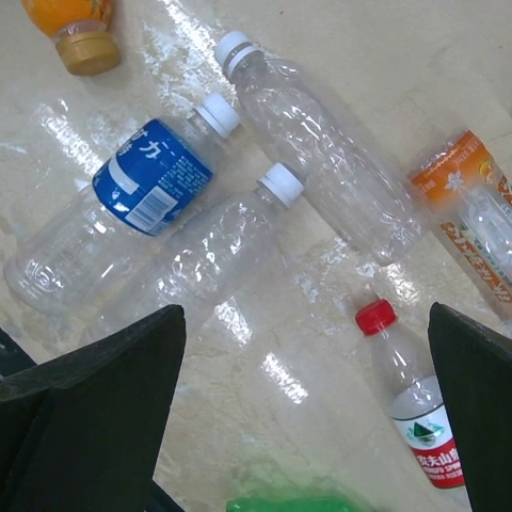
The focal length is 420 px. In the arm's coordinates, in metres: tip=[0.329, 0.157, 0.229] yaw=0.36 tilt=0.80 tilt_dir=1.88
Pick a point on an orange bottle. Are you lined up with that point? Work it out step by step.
Orange bottle: at (75, 24)
Spot straight below the gripper: (295, 264)
Offset right in the image ≈ -0.161 m
Offset up in the image ≈ 0.178 m
Image right, in the arm's axes = (cos(yaw), sin(yaw)) = (cos(0.36), sin(0.36)) = (0.936, 0.352)
Image up, in the arm's axes = (-sin(yaw), cos(yaw)) = (-0.352, 0.936)
Move = offset right · image right + offset up · image up = -0.161 · (0.936, 0.352) + 0.178 · (-0.352, 0.936) = (-0.213, 0.110) m
Goal = tip + move = (0.329, 0.157) + (-0.213, 0.110) = (0.116, 0.267) m
Distance to move = √((-0.213)² + 0.110²) = 0.240 m
Lined up (within 0.02 m)? 0.240 ≥ 0.02, so no
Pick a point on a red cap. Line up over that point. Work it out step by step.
Red cap: at (377, 317)
Spot straight below the gripper: (295, 264)
Offset right in the image ≈ 0.065 m
Offset up in the image ≈ -0.040 m
Image right, in the arm's axes = (cos(yaw), sin(yaw)) = (cos(0.36), sin(0.36)) = (0.936, 0.352)
Image up, in the arm's axes = (-sin(yaw), cos(yaw)) = (-0.352, 0.936)
Move = offset right · image right + offset up · image up = 0.065 · (0.936, 0.352) + (-0.040) · (-0.352, 0.936) = (0.075, -0.015) m
Goal = tip + move = (0.329, 0.157) + (0.075, -0.015) = (0.404, 0.142) m
Distance to move = √(0.075² + (-0.015)²) = 0.076 m
Lined up before the move (within 0.02 m)? 0.076 ≥ 0.02, so no
